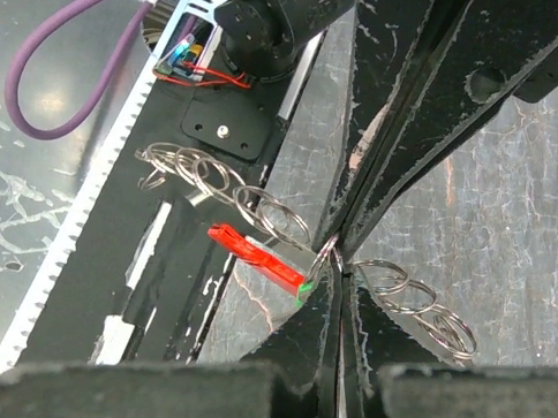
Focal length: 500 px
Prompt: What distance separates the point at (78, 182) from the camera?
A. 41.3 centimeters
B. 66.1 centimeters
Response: A. 41.3 centimeters

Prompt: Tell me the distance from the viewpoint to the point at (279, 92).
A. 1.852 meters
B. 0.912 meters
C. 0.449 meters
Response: C. 0.449 meters

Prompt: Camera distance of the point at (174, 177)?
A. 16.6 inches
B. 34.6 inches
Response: A. 16.6 inches

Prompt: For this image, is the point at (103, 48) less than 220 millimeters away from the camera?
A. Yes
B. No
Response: B. No

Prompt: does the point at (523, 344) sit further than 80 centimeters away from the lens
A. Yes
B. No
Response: B. No

